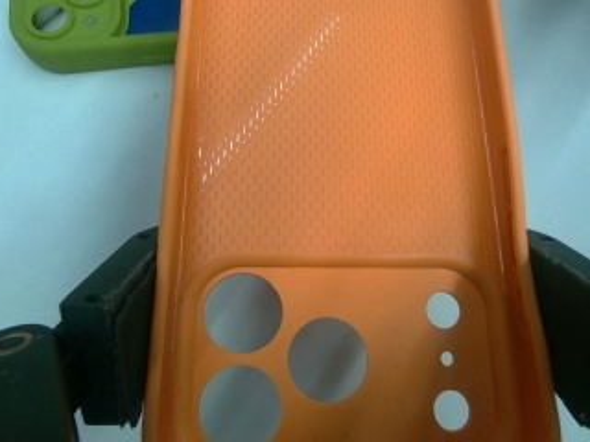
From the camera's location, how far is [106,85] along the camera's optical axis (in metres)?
0.157

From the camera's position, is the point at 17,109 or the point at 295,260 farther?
the point at 17,109

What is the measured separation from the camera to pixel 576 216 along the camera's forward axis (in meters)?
0.154

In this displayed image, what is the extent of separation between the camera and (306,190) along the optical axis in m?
0.083

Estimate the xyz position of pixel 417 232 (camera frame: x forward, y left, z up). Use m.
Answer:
(0.082, -0.025, -0.002)

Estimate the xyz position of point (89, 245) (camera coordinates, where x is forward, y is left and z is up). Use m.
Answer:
(0.143, 0.073, -0.009)

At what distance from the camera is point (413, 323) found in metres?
0.078

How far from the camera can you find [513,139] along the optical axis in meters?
0.079

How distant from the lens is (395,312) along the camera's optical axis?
0.257 ft

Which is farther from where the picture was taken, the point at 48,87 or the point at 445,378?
the point at 48,87

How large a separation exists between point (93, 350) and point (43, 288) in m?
0.096

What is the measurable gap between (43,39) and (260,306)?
0.125 m

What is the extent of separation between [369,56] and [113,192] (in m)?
0.105

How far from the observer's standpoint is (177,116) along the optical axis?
0.081 metres

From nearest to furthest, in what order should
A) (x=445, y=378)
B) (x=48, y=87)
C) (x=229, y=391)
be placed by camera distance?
(x=445, y=378) → (x=229, y=391) → (x=48, y=87)

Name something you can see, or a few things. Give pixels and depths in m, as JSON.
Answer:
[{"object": "case", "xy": [336, 185], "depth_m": 0.084}]

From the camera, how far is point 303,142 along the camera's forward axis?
86 mm

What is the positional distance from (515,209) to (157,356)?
73 millimetres
